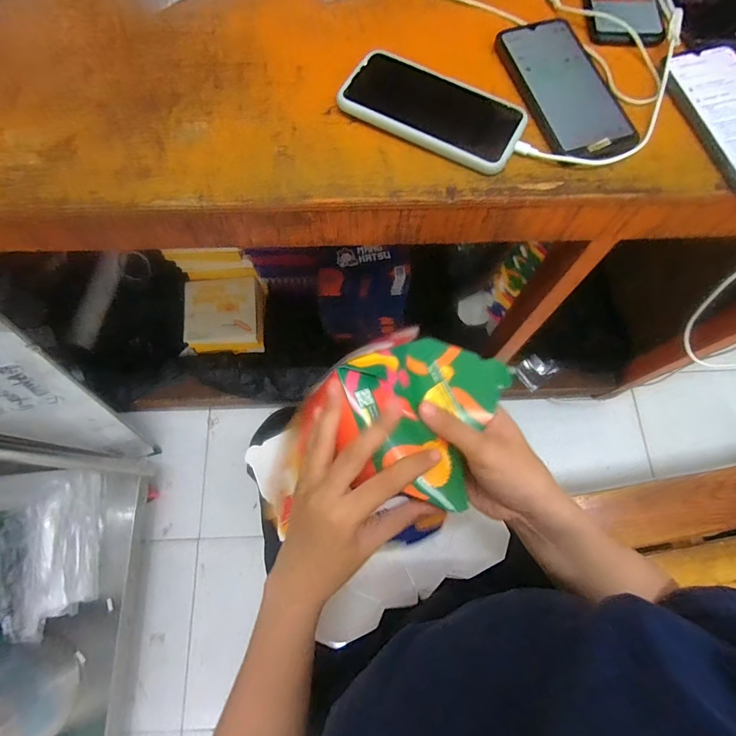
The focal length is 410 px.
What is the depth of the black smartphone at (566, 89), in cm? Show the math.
Edge pixels: (525, 26), (606, 157)
True size parallel to the image plane: about 15.1 cm
Apparent size = sqrt((606 - 525)^2 + (157 - 26)^2) = 154 px
Distance = focal length * true size / apparent size = 410 * 15.1 / 154 = 40.2 cm
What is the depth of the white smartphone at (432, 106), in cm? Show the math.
Edge pixels: (348, 77), (514, 149)
True size parallel to the image plane: about 17.3 cm
Apparent size = sqrt((514 - 348)^2 + (149 - 77)^2) = 181 px
Distance = focal length * true size / apparent size = 410 * 17.3 / 181 = 39.2 cm
